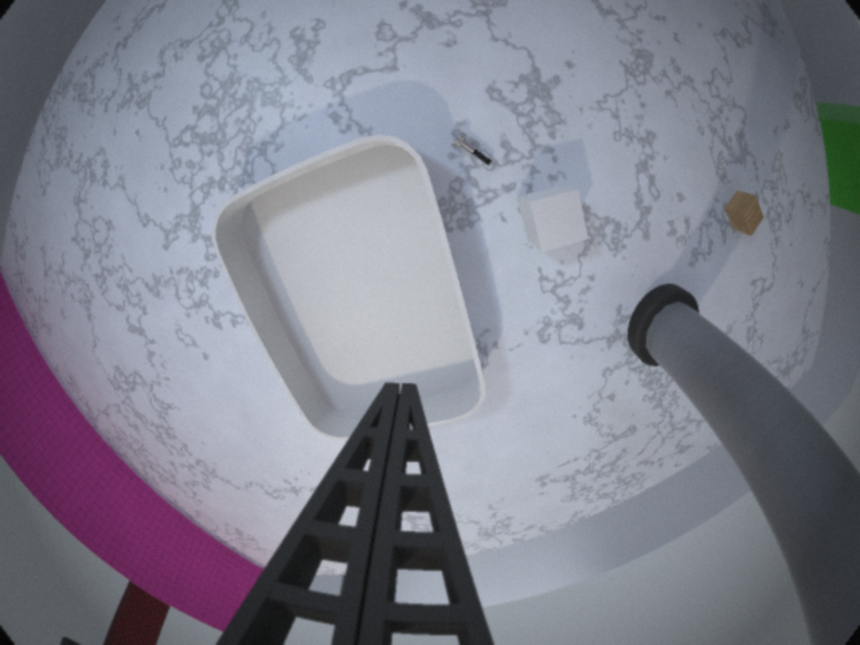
required gripper move to reach the cube at (552, 218) ... right by 0.092m, up by 0.032m, forward by 0.148m
measured fingertip distance to the tray at (352, 284) ... 0.193m
viewer distance to the cube at (745, 212) ... 0.201m
shift to point the fingers at the cube at (745, 212) ... right by 0.315m, up by 0.067m
horizontal and vertical gripper correction for the bolt at (470, 148) ... right by 0.034m, up by 0.079m
L/R of the surface at (720, 206) w.r.t. gripper ... right
the surface at (508, 175) relative offset (hand frame) ... right by 0.066m, up by 0.059m, forward by 0.186m
